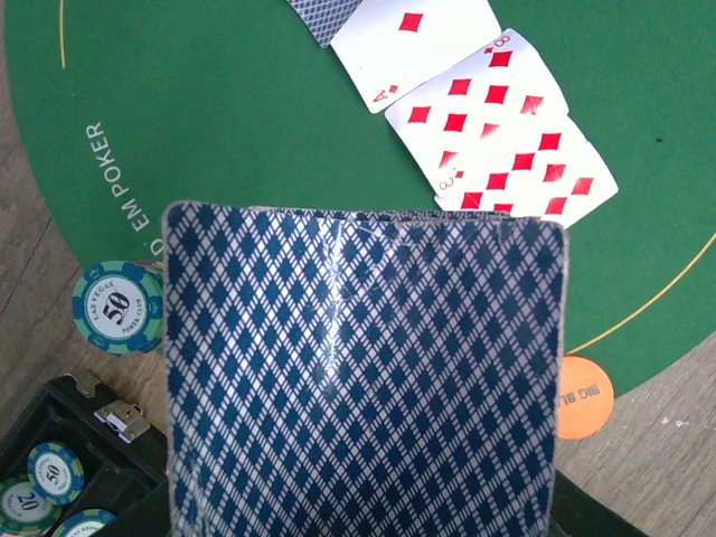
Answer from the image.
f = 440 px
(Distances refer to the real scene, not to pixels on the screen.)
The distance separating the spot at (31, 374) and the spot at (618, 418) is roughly 36.7 cm.
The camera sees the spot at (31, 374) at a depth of 28.3 cm.
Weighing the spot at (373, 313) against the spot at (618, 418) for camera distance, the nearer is the spot at (373, 313).
